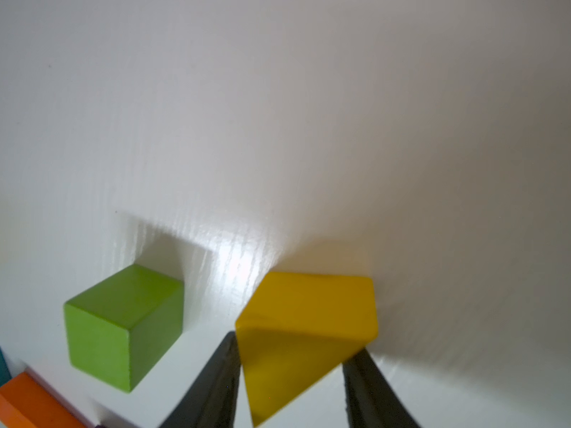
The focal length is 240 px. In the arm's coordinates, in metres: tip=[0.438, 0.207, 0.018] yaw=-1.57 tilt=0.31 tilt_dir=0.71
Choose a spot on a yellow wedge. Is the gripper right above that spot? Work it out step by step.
Yellow wedge: at (310, 307)
Spot straight below the gripper: (288, 346)
Gap right in the image ≈ 0.009 m
Gap up in the image ≈ 0.023 m
Image right, in the arm's axes = (cos(yaw), sin(yaw)) = (cos(-1.57), sin(-1.57)) = (0.001, -1.000)
Image up, in the arm's axes = (-sin(yaw), cos(yaw)) = (1.000, 0.001)
Move = gap right × image right + gap up × image up = 0.009 × (0.001, -1.000) + 0.023 × (1.000, 0.001) = (0.023, -0.009) m
Goal = tip + move = (0.438, 0.207) + (0.023, -0.009) = (0.461, 0.198) m
Distance to move = √(0.023² + (-0.009)²) = 0.025 m
Lined up (within 0.02 m)? 0.025 ≥ 0.02, so no
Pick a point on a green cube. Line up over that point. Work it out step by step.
Green cube: at (121, 325)
Spot straight below the gripper: (288, 346)
Gap right in the image ≈ -0.062 m
Gap up in the image ≈ 0.009 m
Image right, in the arm's axes = (cos(yaw), sin(yaw)) = (cos(-1.57), sin(-1.57)) = (0.001, -1.000)
Image up, in the arm's axes = (-sin(yaw), cos(yaw)) = (1.000, 0.001)
Move = gap right × image right + gap up × image up = -0.062 × (0.001, -1.000) + 0.009 × (1.000, 0.001) = (0.009, 0.062) m
Goal = tip + move = (0.438, 0.207) + (0.009, 0.062) = (0.447, 0.269) m
Distance to move = √(0.009² + 0.062²) = 0.063 m
Lined up before moving (within 0.02 m)? 0.063 ≥ 0.02, so no
